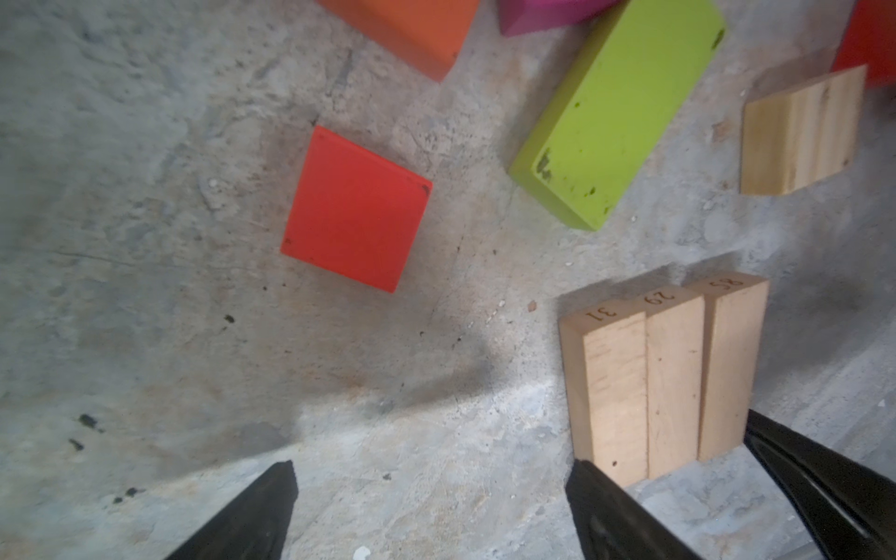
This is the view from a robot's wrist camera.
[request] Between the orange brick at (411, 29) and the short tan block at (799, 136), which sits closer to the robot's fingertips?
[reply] orange brick
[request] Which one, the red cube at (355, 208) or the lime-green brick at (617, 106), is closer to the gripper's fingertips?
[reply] red cube
